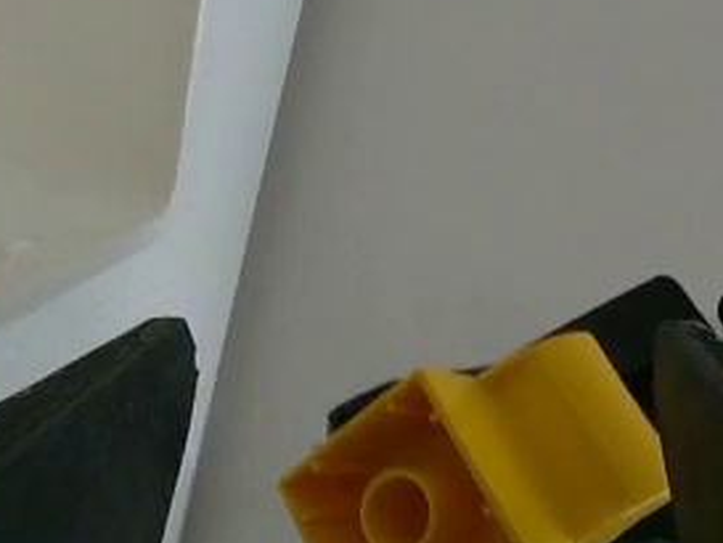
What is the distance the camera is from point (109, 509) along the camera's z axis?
0.118 metres

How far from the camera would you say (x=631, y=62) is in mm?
777

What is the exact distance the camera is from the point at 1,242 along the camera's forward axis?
0.255m

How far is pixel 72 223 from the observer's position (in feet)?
0.915

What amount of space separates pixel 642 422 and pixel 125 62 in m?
0.192

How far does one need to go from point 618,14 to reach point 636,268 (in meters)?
0.197

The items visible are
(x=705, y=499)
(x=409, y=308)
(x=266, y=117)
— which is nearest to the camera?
(x=705, y=499)

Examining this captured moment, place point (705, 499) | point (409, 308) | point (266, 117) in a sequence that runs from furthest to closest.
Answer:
point (409, 308) → point (266, 117) → point (705, 499)

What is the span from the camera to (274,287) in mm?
817

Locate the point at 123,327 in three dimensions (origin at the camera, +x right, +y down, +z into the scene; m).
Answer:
(-0.123, 0.029, 0.561)

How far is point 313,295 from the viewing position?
0.813m

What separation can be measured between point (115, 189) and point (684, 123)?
57.1 cm

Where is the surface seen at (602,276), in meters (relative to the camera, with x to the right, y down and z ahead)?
(0.184, 0.004, 0.779)

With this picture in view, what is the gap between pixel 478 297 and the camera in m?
0.794

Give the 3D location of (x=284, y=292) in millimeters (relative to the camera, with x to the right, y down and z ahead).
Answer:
(-58, 16, 816)

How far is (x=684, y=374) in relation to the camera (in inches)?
5.02

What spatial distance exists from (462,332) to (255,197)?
192mm

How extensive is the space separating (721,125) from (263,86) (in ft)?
1.136

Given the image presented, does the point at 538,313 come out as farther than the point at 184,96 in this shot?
Yes

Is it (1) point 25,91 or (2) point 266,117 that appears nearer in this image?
(1) point 25,91

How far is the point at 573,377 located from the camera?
17.1 cm

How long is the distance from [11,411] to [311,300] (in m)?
0.704
